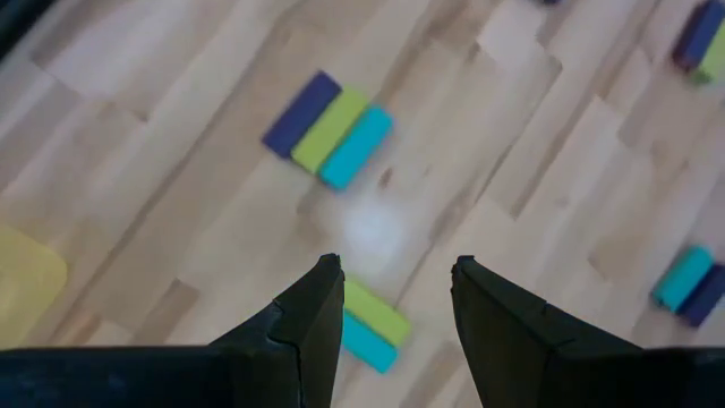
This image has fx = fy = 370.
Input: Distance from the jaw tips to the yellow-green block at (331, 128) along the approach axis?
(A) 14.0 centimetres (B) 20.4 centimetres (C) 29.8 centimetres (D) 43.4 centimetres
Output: (B)
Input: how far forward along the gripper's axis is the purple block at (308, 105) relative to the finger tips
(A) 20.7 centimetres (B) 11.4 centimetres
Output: (A)
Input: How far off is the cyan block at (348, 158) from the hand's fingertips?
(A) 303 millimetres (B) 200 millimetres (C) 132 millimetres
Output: (B)
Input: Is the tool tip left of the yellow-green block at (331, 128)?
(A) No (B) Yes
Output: (A)
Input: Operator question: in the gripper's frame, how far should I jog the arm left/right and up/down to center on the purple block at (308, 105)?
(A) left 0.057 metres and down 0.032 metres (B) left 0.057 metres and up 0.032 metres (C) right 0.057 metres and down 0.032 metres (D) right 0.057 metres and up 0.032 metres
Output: (B)
